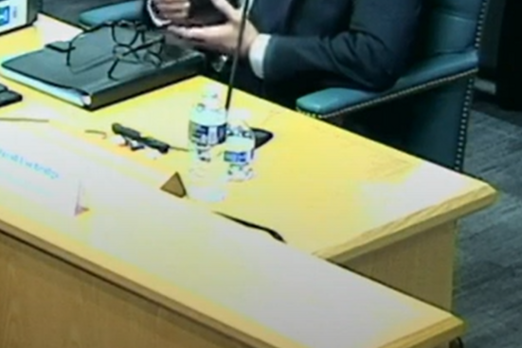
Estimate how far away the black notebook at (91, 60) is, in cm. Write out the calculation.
Edges: (1, 66), (205, 61)
Real span across the line of sight ≈ 31.7 cm
Span in the image = √((205 - 1)² + (66 - 61)²) = 204 px
Focal length ≈ 3270 px
Depth = focal length × real span / span in the image = 3270 × 31.7 / 204 = 508.1 cm
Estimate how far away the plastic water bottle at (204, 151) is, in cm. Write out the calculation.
Edges: (208, 86), (208, 202)
Real span across the line of sight ≈ 16.3 cm
Span in the image = 202 - 86 = 116 px
Depth = focal length × real span / span in the image = 3270 × 16.3 / 116 = 459.5 cm
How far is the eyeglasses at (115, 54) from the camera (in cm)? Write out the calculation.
Edges: (72, 72), (143, 23)
Real span across the line of sight ≈ 13.6 cm
Span in the image = √((143 - 72)² + (72 - 23)²) = 86 px
Depth = focal length × real span / span in the image = 3270 × 13.6 / 86 = 517.1 cm
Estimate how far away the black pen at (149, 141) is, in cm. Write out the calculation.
Edges: (112, 123), (187, 151)
Real span across the line of sight ≈ 11.6 cm
Span in the image = √((187 - 112)² + (151 - 123)²) = 80 px
Depth = focal length × real span / span in the image = 3270 × 11.6 / 80 = 474.1 cm
